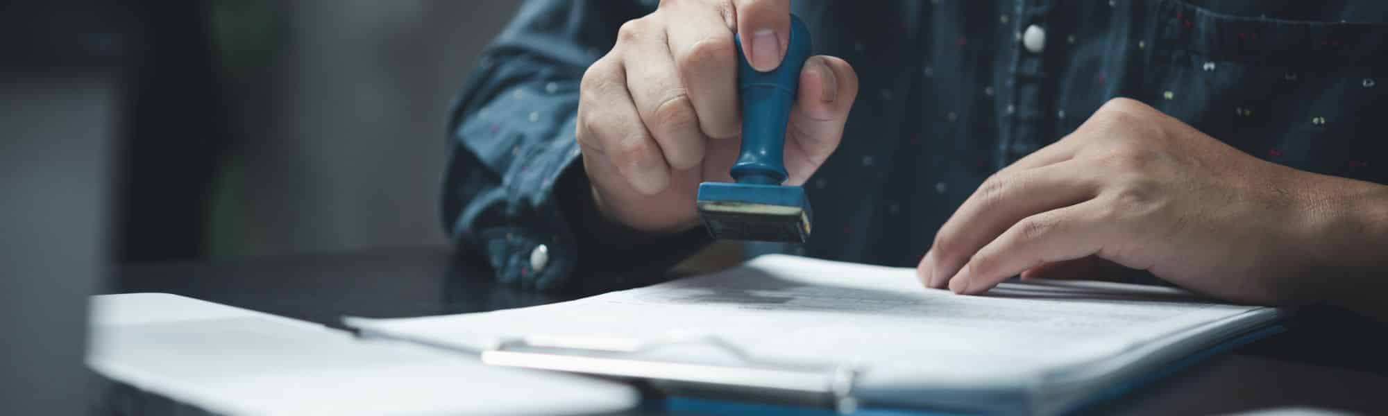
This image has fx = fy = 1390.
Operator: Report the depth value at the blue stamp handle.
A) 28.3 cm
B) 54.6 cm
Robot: B) 54.6 cm
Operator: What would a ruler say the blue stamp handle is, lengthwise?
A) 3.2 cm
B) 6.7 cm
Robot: B) 6.7 cm
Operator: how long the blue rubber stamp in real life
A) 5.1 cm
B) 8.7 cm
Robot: B) 8.7 cm
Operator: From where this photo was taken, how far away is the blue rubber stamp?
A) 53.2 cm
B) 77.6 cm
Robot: A) 53.2 cm
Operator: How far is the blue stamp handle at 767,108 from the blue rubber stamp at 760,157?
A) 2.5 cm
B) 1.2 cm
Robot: A) 2.5 cm
